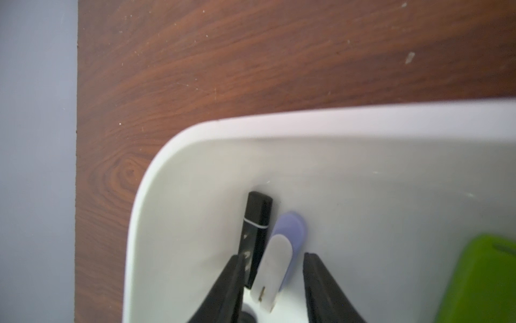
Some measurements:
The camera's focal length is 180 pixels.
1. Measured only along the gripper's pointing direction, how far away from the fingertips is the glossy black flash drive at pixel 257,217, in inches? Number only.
1.1
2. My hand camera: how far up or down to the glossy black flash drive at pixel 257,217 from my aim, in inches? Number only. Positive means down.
-0.3
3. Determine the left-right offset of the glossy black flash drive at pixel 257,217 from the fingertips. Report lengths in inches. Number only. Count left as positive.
+0.4
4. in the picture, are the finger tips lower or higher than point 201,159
lower
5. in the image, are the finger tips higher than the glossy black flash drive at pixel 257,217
no
